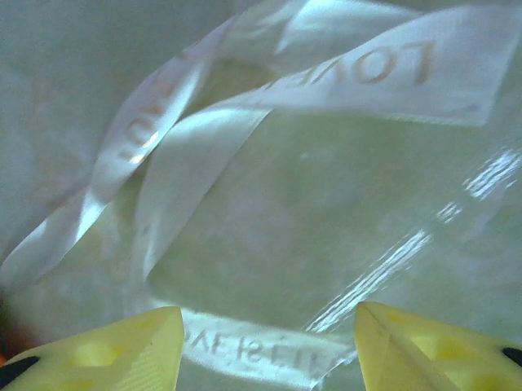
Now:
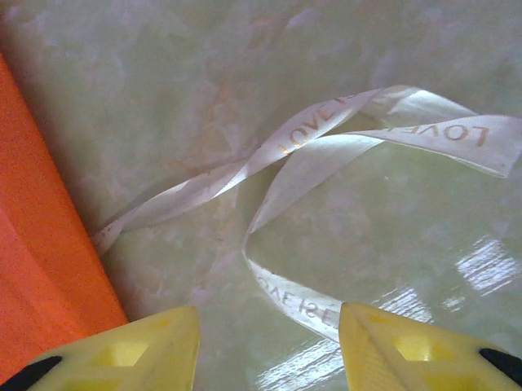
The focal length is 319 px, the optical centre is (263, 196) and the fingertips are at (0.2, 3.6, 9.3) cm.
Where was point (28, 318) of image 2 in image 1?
out of view
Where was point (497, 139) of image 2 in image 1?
[453, 60]
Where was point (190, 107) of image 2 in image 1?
[10, 118]
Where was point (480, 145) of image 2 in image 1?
[424, 79]
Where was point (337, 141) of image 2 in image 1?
[209, 120]
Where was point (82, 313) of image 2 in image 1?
out of view
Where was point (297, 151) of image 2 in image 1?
[156, 150]
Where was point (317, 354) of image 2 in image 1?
out of view
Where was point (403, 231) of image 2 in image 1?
[349, 227]
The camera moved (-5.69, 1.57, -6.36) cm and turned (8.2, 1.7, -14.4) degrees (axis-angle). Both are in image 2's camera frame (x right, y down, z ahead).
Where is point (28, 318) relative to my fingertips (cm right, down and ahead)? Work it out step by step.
Match in image 1: out of view, so can't triangulate
Depth by eye ≈ 22.1 cm
Right of the camera ≈ -16.5 cm
Down from the camera ≈ 8.6 cm
Offset = (right, down, depth) - fingertips = (-16.5, 8.6, 22.1) - (0.2, 3.6, 9.3) = (-16.7, 5.0, 12.8) cm
Between the fingers? no
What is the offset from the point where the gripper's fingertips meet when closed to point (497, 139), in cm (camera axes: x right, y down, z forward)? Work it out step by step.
Match in image 1: (453, 60)
Lens distortion: small
Corrected for the turn = (453, 60) rotated by (-8.2, -1.7, 14.4) degrees = (454, 159)
Disparity in x = 454 - 497 = -43 px
Pixels from centre = 454 - 263 = 191 px
Depth = (focal length * move right - pixels from centre * move ahead) / disparity = (319 * (-5.69) - 191 * (-6.36)) / (-43) = (-1815.11 - (-1214.76)) / (-43) = -600.35 / (-43) = 14.0 cm
Right of the camera ≈ 10.5 cm
Down from the camera ≈ -2.5 cm
Offset = (right, down, depth) - fingertips = (10.5, -2.5, 14.0) - (0.2, 3.6, 9.3) = (10.3, -6.1, 4.7) cm
Between the fingers? no
